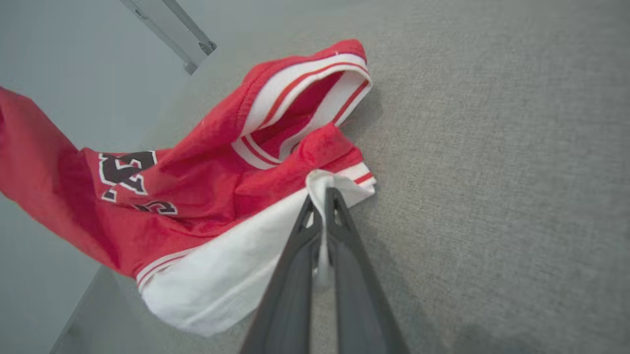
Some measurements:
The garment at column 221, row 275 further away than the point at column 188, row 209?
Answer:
No.
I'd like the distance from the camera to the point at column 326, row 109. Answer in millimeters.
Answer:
166 mm.
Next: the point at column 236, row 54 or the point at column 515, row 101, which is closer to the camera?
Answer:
The point at column 515, row 101.
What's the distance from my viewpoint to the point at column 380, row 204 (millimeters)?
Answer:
153 mm.
